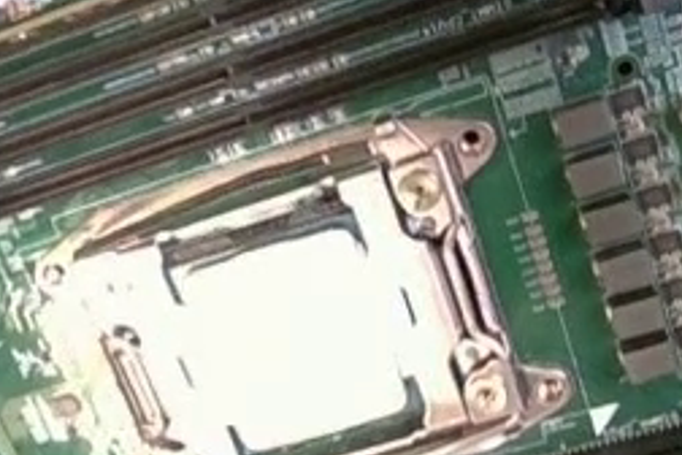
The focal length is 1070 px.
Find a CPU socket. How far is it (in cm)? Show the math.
Location: (274, 331)
Edge pixels: (82, 398), (483, 266)
Size in pixels = sqrt((483 - 82)^2 + (398 - 266)^2) = 422 px
Real size ≈ 9.6 cm
Depth = focal length * real size / size in pixels = 1070 * 9.6 / 422 = 24.3 cm
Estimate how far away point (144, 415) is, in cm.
23.5
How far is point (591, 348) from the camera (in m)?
0.226
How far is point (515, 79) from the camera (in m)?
0.210
